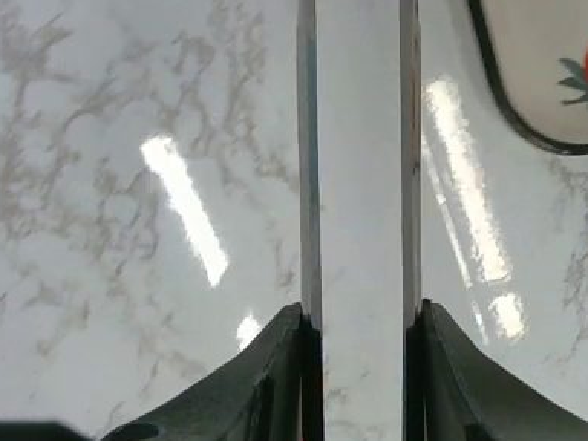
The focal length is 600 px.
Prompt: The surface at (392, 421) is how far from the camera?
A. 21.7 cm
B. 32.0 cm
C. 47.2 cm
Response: B.

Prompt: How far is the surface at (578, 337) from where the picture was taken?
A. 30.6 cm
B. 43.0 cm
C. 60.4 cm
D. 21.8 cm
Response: A.

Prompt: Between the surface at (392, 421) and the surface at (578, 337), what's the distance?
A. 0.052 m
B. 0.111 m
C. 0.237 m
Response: B.

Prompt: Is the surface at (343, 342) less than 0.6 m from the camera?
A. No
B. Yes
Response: B.

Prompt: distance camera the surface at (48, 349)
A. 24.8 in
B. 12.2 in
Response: B.

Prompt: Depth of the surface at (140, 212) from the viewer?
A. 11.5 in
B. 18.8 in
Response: A.

